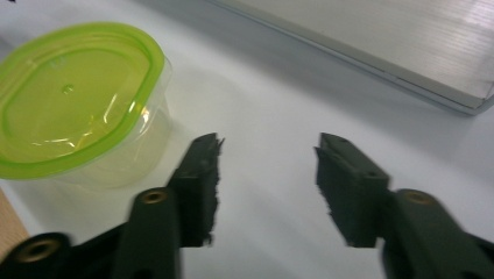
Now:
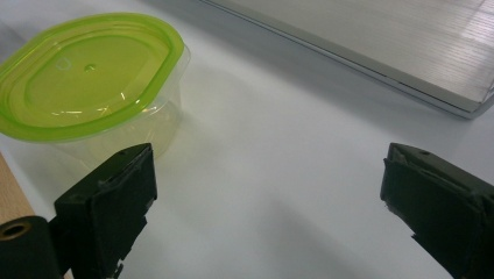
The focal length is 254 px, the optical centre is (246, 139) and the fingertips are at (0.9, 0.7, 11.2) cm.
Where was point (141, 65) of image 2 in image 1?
[122, 81]
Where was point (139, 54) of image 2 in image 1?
[118, 68]
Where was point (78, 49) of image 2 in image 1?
[53, 67]
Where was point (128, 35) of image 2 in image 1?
[105, 47]
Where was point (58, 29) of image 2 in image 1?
[31, 46]
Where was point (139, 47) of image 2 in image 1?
[117, 60]
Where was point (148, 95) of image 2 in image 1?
[132, 115]
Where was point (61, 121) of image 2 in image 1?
[48, 152]
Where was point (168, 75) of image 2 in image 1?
[151, 92]
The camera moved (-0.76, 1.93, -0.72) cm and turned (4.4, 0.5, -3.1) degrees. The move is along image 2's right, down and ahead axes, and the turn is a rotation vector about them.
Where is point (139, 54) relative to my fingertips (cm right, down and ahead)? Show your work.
Match in image 1: (118, 68)
Lens distortion: small
With the camera's turn undone = (118, 68) rotated by (-4.4, -0.5, 3.1) degrees = (121, 82)
Disparity in y = 82 - 54 = 28 px
Pixels from centre = 82 - 139 = -57 px
Depth = (focal length · move down - pixels from centre · move ahead) / disparity = (254 · 1.93 - (-57) · (-0.72)) / 28 = (490.22 - 41.04) / 28 = 449.18 / 28 = 16.0 cm
Right of the camera = (x - centre x) · depth / focal length = (139 - 246) · 16.0 / 254 = -6.7 cm
Down from the camera = (y - centre y) · depth / focal length = (54 - 139) · 16.0 / 254 = -5.4 cm
From the fingertips = (right, down, depth) - fingertips = (-6.7, -5.4, 16.0) - (0.9, 0.7, 11.2) = (-7.6, -6.1, 4.8) cm
Between the fingers? no
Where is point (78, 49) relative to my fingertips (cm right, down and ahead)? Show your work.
Match in image 1: (53, 67)
Lens distortion: small
With the camera's turn undone = (53, 67) rotated by (-4.4, -0.5, 3.1) degrees = (57, 77)
Disparity in y = 77 - 49 = 28 px
Pixels from centre = 77 - 139 = -62 px
Depth = (focal length · move down - pixels from centre · move ahead) / disparity = (254 · 1.93 - (-62) · (-0.72)) / 28 = (490.22 - 44.64) / 28 = 445.58 / 28 = 15.9 cm
Right of the camera = (x - centre x) · depth / focal length = (78 - 246) · 15.9 / 254 = -10.5 cm
Down from the camera = (y - centre y) · depth / focal length = (49 - 139) · 15.9 / 254 = -5.6 cm
From the fingertips = (right, down, depth) - fingertips = (-10.5, -5.6, 15.9) - (0.9, 0.7, 11.2) = (-11.4, -6.3, 4.7) cm
Between the fingers? no
